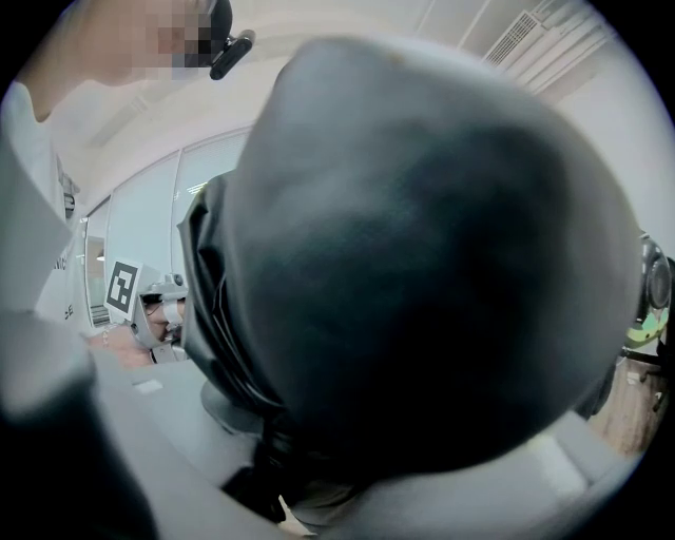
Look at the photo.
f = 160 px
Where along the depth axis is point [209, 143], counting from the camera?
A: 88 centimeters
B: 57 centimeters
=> A: 88 centimeters
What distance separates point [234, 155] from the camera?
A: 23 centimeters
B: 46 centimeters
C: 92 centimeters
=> C: 92 centimeters
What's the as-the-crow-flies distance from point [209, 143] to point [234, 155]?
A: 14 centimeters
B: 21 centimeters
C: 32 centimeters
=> C: 32 centimeters
